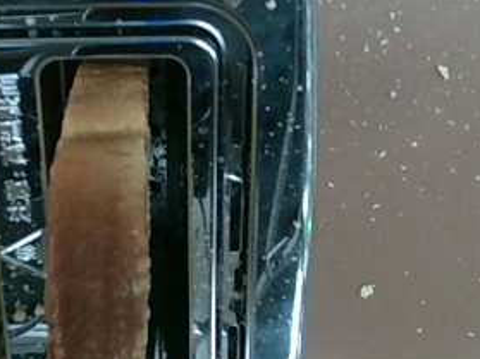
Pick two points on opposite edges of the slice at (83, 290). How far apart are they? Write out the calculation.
True size ≈ 1.9 cm
Edges: (47, 290), (148, 290)
Apparent size = 148 - 47 = 101 px
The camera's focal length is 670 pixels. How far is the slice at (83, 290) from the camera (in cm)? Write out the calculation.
Depth = focal length · true size / apparent size = 670 · 1.9 / 101 = 12.6 cm
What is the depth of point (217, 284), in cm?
17.8
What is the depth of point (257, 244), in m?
0.17
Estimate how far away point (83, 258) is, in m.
0.12
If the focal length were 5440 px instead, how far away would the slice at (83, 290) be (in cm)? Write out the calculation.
Depth = focal length · true size / apparent size = 5440 · 1.9 / 101 = 102.3 cm
